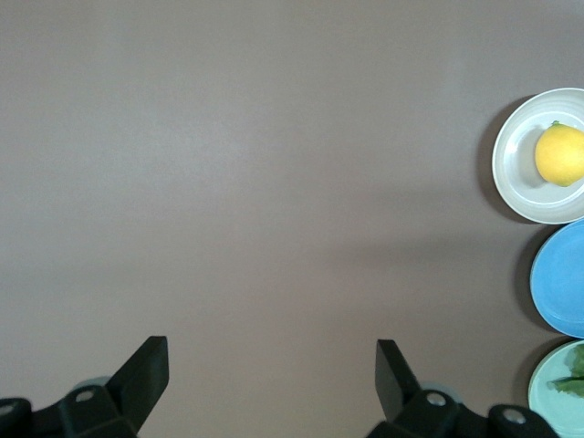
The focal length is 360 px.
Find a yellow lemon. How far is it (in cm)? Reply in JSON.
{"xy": [560, 145], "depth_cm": 48.4}
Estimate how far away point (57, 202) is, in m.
0.568
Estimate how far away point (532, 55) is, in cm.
52.0
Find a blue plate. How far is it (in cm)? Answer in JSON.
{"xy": [558, 265], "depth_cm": 55.9}
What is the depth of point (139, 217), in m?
0.569
